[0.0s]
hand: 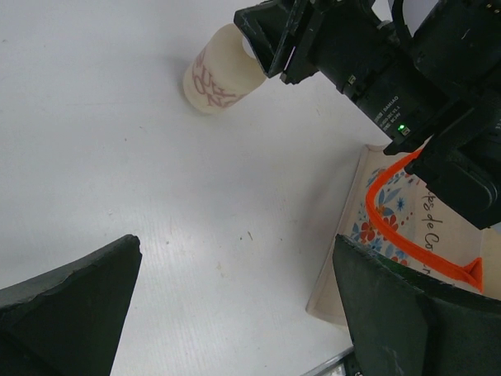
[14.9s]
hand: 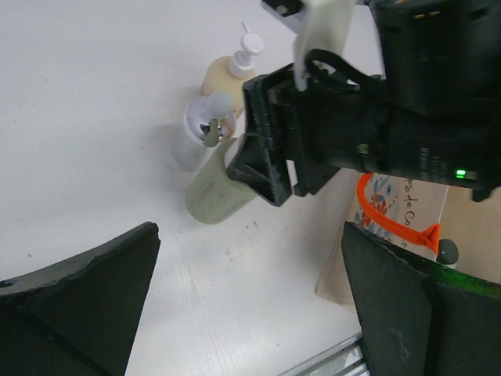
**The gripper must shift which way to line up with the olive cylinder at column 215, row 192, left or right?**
left

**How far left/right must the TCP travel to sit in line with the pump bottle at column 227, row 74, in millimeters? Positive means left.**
36

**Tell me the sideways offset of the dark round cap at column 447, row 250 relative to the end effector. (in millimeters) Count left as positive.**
-269

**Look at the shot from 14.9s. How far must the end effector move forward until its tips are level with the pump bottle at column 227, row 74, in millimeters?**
308

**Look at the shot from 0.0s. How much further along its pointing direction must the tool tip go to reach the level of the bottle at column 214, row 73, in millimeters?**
271

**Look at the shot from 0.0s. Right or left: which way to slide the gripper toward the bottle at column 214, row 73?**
left

